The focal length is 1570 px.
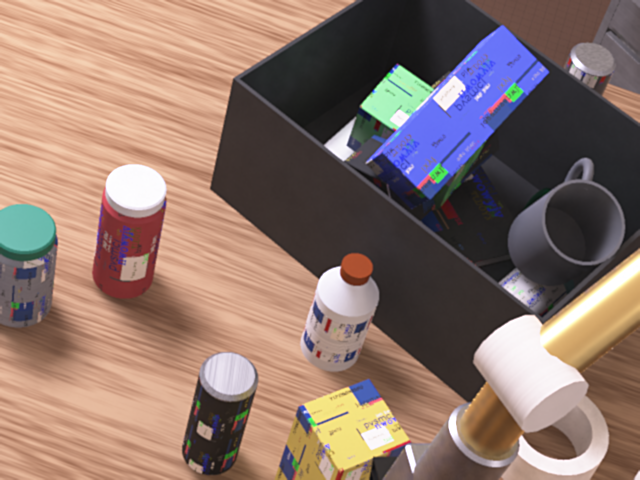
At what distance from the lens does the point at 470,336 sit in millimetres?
1529

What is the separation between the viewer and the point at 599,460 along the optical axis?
1.512 metres

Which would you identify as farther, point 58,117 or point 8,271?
point 58,117

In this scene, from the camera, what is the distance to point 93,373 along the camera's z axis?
1.522 meters

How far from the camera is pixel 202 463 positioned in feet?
4.774

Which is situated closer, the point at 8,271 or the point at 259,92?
the point at 8,271

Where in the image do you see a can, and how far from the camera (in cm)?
[219, 413], 139.0 cm

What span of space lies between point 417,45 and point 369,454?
65.7 centimetres

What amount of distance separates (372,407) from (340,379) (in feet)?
0.824

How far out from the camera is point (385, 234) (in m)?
1.538

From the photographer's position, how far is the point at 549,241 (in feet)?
4.944

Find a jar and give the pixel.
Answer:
(129,231)

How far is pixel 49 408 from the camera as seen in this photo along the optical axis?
1.487 meters

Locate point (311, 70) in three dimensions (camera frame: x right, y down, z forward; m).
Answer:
(-0.009, -0.184, 1.702)

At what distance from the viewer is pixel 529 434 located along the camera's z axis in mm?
1576

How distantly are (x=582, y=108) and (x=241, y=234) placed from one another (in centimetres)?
39.1

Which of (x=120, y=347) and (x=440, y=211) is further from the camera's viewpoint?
(x=440, y=211)

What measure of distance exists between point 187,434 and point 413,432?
0.238m

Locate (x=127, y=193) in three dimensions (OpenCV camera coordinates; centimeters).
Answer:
(-18.3, -4.4, 148.6)
